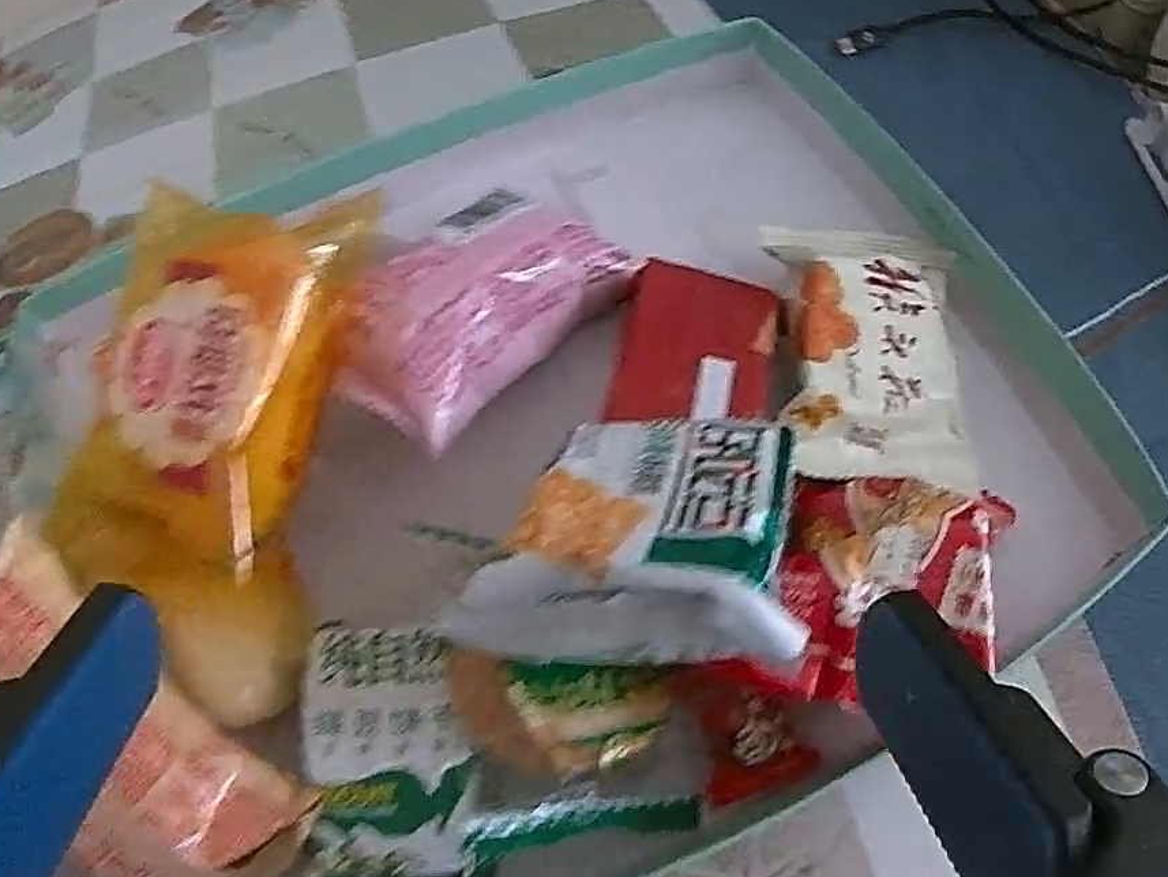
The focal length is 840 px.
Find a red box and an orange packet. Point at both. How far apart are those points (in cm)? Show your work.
Red box: pixel (691, 340), depth ≈ 21.6 cm
Orange packet: pixel (160, 776), depth ≈ 14.7 cm
Difference across the image ≈ 15.1 cm
Depth difference = 21.6 - 14.7 = 6.9 cm
Straight-line distance = √(difference across the image² + depth difference²) = √(15.1² + 6.9²) = 16.6 cm
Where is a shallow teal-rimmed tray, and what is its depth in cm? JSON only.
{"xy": [964, 231], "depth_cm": 22.6}
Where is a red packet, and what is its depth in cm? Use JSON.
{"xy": [896, 572], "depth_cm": 16.2}
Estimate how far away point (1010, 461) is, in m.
0.211
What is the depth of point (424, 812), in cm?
16.1
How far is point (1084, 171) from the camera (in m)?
0.271
